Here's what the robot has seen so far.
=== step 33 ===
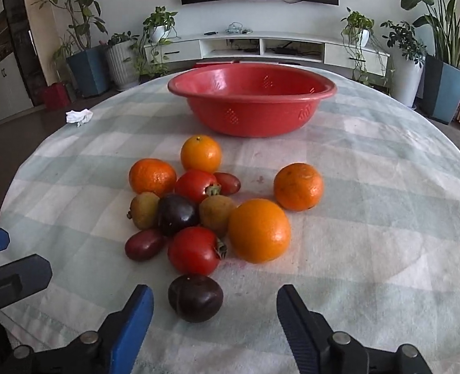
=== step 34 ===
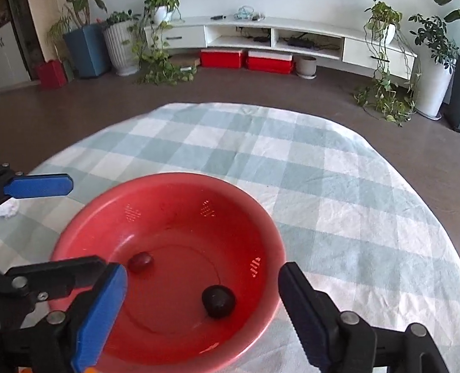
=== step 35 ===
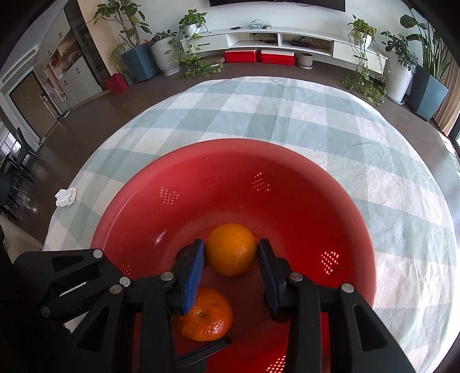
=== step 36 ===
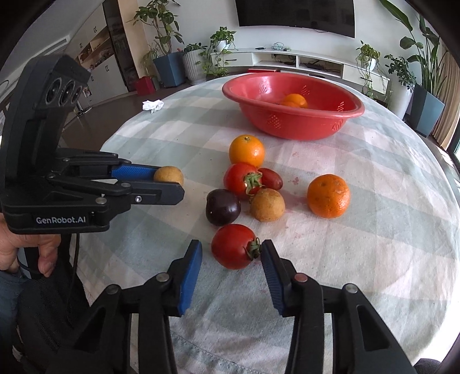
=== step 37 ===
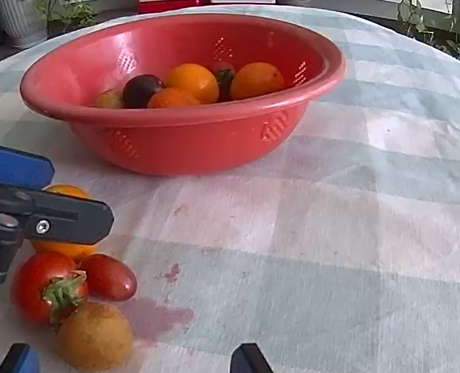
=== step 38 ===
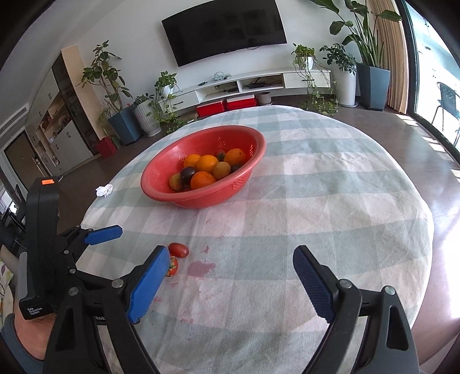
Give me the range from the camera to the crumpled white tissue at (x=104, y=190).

36 cm

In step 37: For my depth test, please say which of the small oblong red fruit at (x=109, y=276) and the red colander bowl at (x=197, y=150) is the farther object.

the red colander bowl

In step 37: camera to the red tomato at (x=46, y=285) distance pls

14 cm

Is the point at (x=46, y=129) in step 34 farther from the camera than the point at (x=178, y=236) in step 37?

yes

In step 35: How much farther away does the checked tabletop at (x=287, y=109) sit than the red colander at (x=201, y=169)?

9 cm

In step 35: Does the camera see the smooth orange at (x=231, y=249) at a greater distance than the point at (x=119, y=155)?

no

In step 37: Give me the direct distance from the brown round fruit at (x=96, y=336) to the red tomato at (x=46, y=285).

3 cm

